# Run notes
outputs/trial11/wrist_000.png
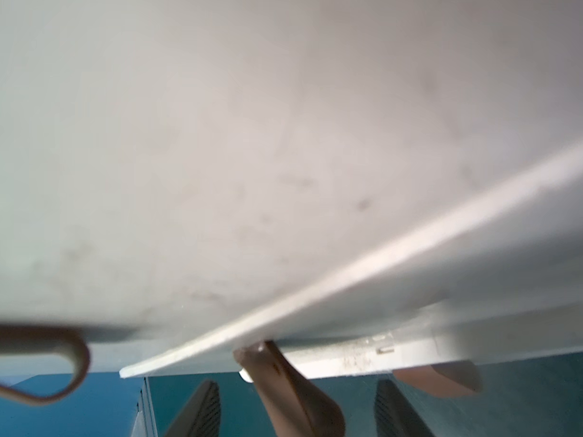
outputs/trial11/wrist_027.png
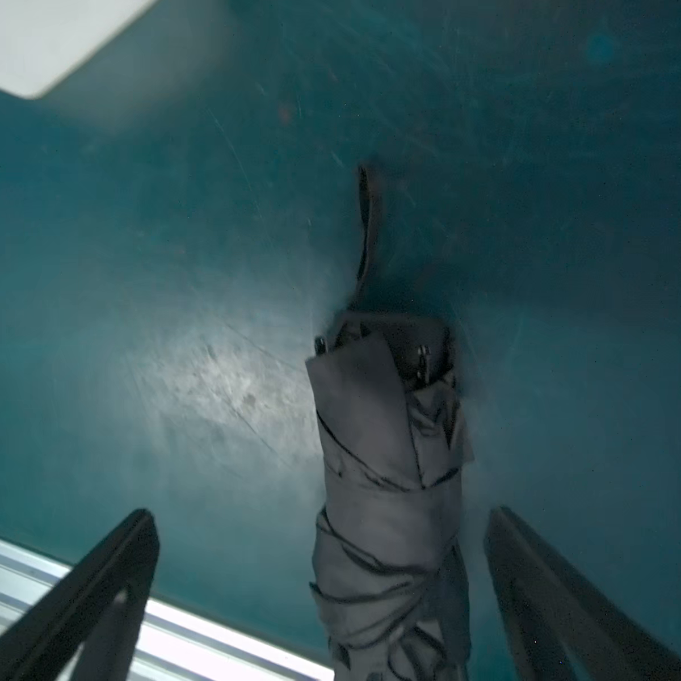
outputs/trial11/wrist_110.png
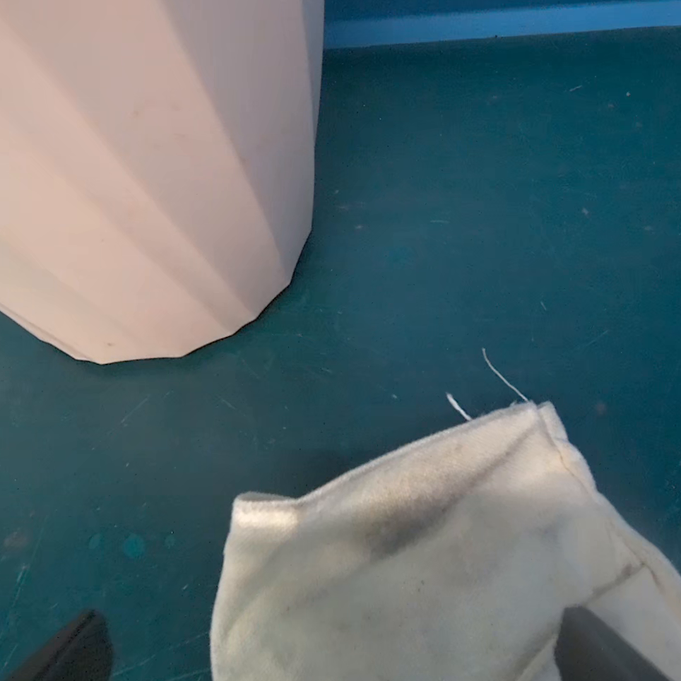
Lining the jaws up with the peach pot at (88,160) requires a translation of 70 millimeters to the left and 80 millimeters up.
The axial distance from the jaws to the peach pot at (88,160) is 77 millimeters.
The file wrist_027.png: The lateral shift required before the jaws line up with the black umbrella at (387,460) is 23 millimeters to the right.
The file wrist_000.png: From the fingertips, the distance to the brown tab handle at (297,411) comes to 4 millimeters.
